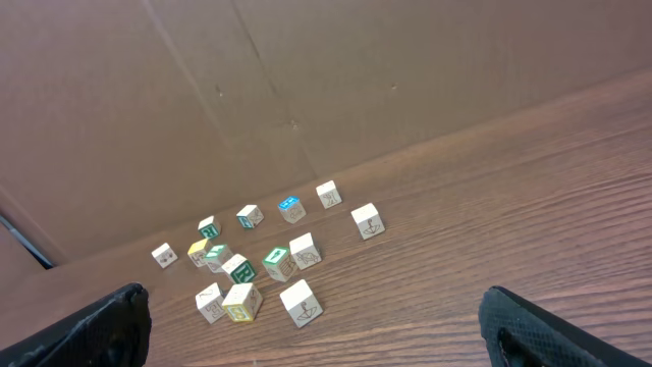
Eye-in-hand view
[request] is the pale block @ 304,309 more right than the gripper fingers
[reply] no
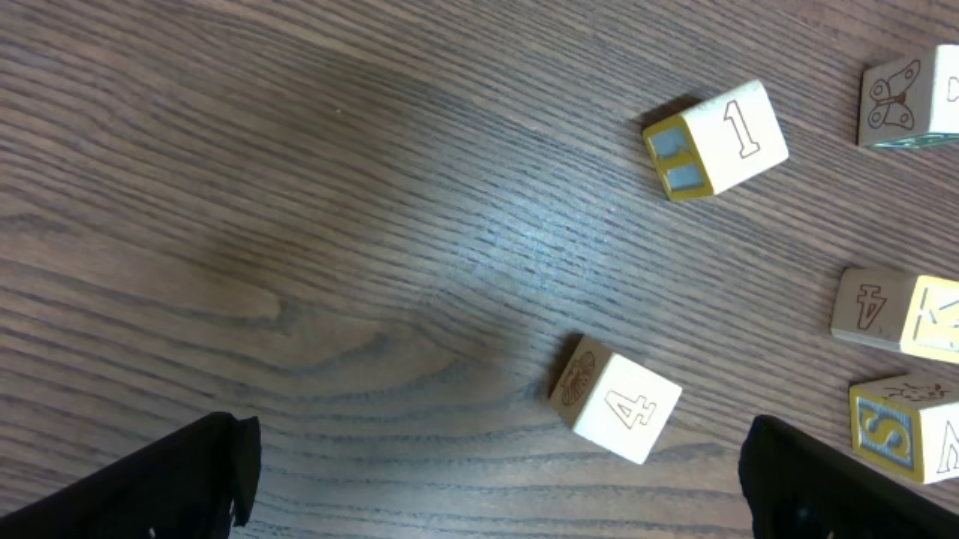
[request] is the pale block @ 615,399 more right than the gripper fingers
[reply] yes
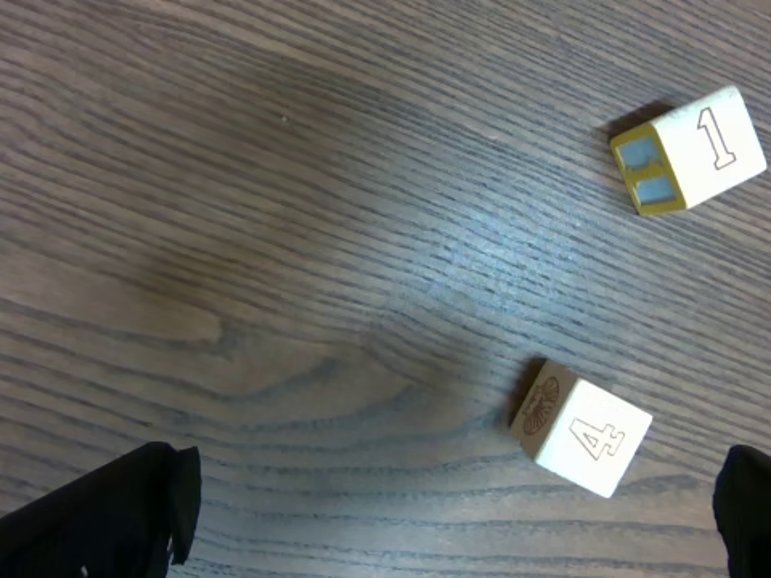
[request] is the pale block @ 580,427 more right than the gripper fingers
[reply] yes
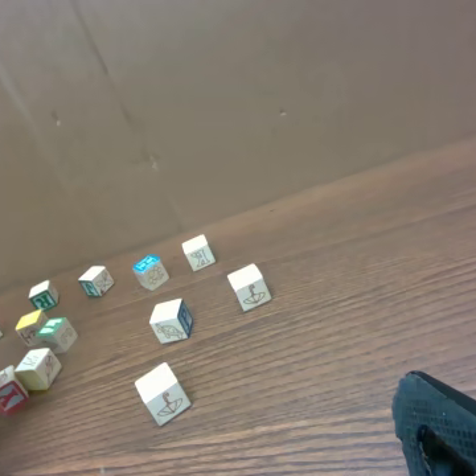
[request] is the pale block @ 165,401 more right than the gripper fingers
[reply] no
